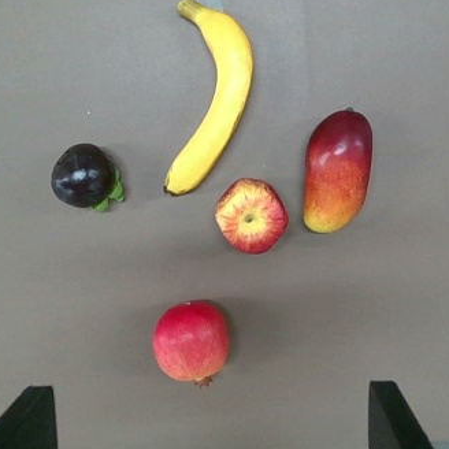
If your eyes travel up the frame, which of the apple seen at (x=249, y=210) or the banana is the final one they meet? the banana
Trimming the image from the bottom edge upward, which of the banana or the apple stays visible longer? the banana
